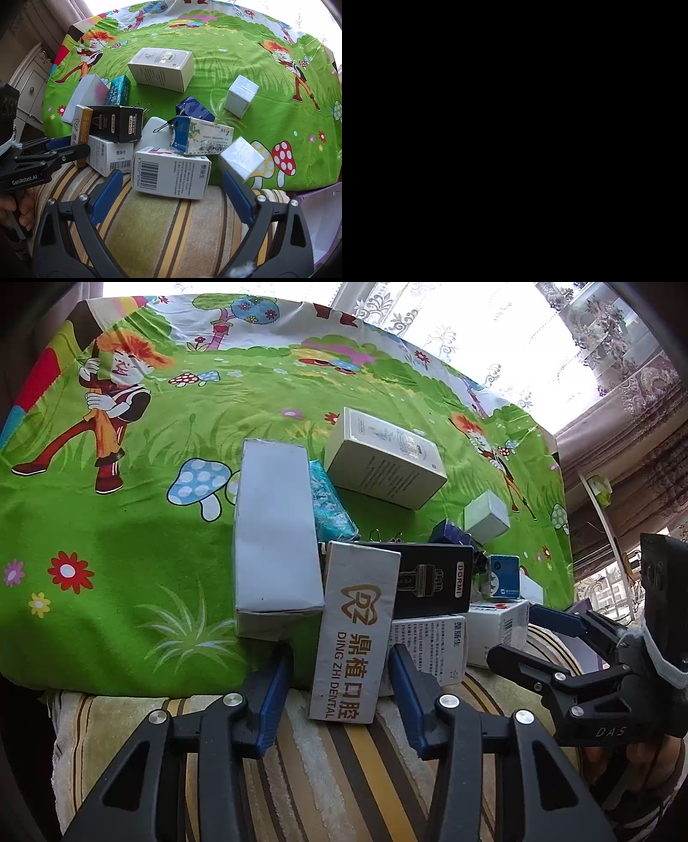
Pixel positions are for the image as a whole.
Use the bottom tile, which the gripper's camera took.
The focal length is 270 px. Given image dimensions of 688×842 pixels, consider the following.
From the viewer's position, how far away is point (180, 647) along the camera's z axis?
128 millimetres

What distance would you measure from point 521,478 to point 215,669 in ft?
1.965

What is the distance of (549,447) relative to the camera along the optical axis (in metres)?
0.392

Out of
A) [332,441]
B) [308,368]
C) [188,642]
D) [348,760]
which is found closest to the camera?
[348,760]

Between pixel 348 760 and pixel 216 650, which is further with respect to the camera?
pixel 216 650

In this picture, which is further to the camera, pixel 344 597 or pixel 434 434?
pixel 434 434

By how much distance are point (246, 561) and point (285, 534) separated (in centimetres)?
2.0

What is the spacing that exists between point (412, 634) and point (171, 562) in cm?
14.7

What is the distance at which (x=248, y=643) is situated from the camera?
0.146 m

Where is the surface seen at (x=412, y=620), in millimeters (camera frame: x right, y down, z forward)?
(37, 20, 128)

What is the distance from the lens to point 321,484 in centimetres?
17.1

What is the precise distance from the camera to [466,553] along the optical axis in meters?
0.135

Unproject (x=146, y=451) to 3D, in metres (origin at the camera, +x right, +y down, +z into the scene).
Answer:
(-0.161, -0.108, 0.158)

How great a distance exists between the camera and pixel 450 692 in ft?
0.454

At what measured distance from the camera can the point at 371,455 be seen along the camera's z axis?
0.595 ft

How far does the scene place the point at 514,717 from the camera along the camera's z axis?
0.061m

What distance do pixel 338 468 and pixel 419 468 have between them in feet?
0.211
